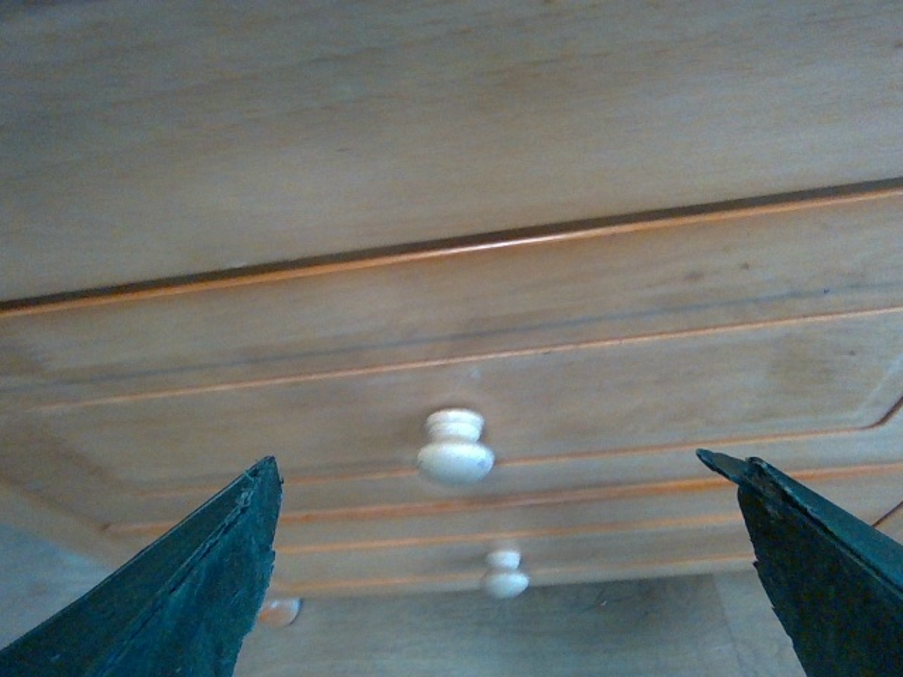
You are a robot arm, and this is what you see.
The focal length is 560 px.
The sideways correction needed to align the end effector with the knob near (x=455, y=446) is 0.3 in to the left.
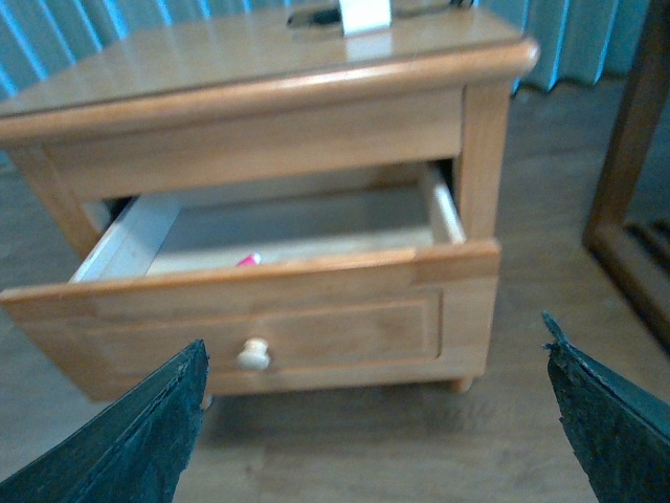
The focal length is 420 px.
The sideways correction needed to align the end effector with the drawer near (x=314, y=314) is 1.0 in to the left.
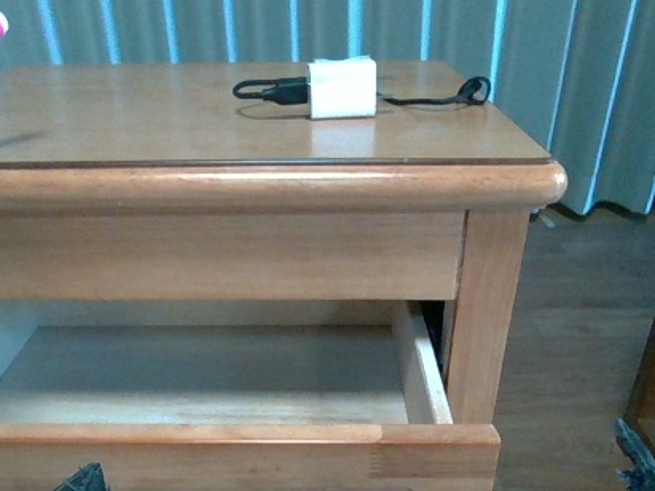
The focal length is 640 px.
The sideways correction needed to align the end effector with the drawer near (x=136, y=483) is 3.6 in to the left.
